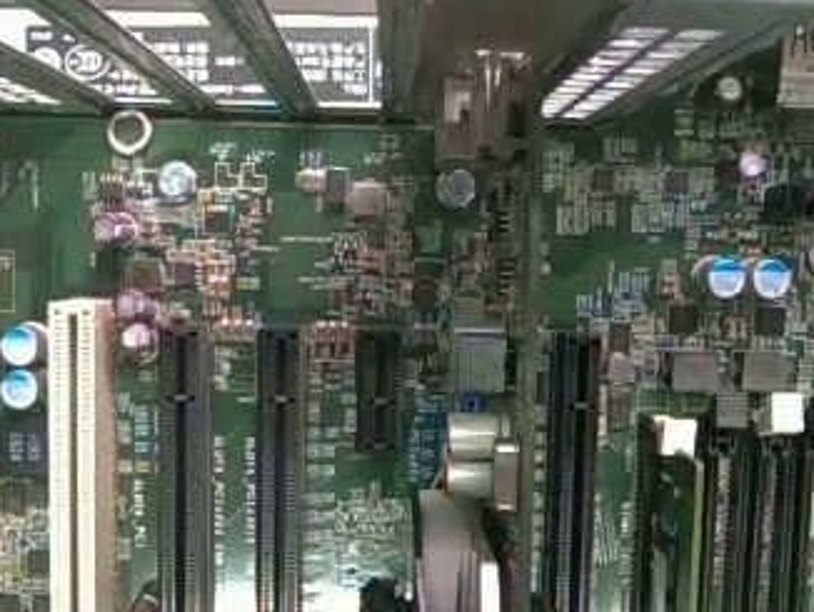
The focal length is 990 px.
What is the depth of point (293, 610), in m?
0.212
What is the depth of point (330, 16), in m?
0.121
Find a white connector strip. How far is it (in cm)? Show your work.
Pixel: (78, 323)
Edge pixels: (51, 511), (114, 510)
Span in the image = sqrt((114 - 51)^2 + (511 - 510)^2) = 63 px
Physical span: about 1.2 cm
Distance = focal length * physical span / span in the image = 990 * 1.2 / 63 = 18.9 cm
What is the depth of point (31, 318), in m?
0.207
